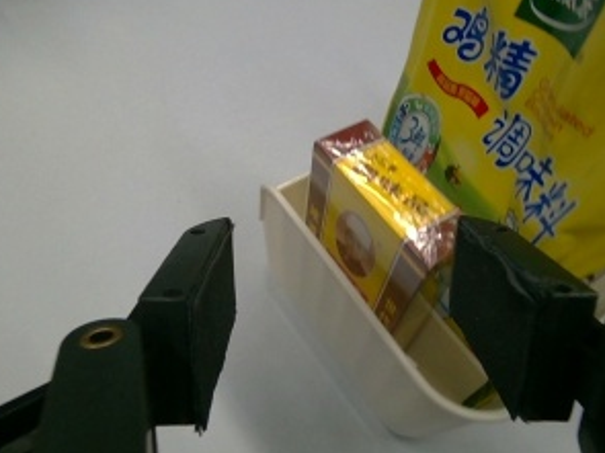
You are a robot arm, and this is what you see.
How much distance lies between the surface at (257, 228) and the surface at (595, 345), point to point?
22.6 cm.
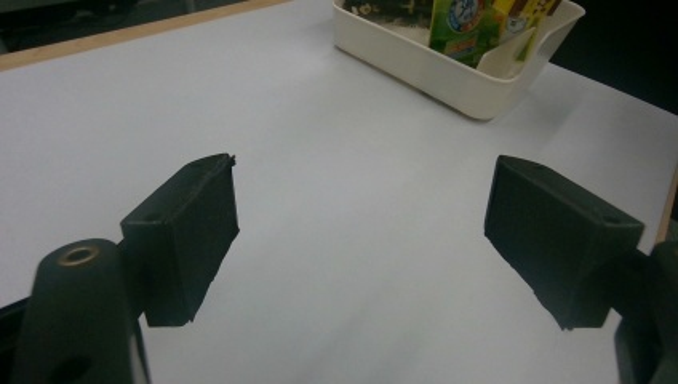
How much distance lies between the surface at (560, 352) and the surface at (670, 146), point to point?
31.7 cm.
